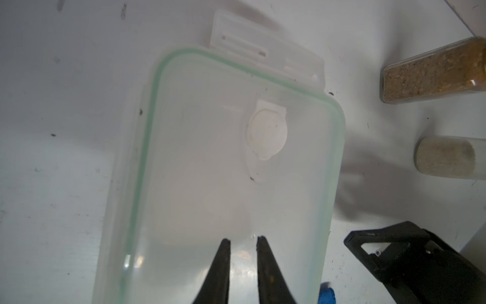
Point to a brown spice jar, then give the depth in millimetres.
column 431, row 71, 199 mm
